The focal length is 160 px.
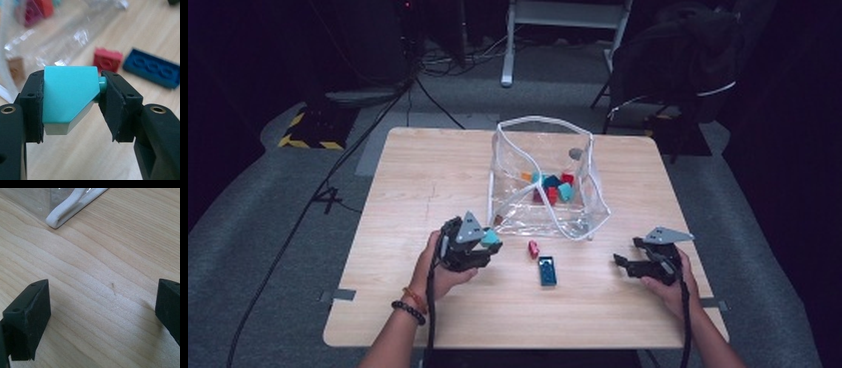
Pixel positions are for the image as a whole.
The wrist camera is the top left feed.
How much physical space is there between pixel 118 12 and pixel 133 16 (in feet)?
0.083

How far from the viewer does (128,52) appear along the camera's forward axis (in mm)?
240

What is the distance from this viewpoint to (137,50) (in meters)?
0.220

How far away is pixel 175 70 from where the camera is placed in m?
0.216

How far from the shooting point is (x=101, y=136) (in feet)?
0.557

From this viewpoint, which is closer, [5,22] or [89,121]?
[5,22]

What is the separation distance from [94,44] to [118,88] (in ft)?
0.567

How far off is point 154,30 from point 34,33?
0.190 metres

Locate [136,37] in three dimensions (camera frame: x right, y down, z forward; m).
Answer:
(0.069, -0.080, 0.260)

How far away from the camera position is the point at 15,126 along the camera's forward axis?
59 mm

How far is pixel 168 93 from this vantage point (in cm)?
20.8

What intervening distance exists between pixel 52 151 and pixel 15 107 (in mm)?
101

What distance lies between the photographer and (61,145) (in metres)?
0.160

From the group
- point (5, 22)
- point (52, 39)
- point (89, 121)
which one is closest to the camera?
point (5, 22)

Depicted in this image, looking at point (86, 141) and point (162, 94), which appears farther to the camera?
point (162, 94)

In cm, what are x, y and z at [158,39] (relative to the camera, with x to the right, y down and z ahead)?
(10.0, -7.5, 26.1)

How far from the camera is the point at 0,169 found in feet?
0.138
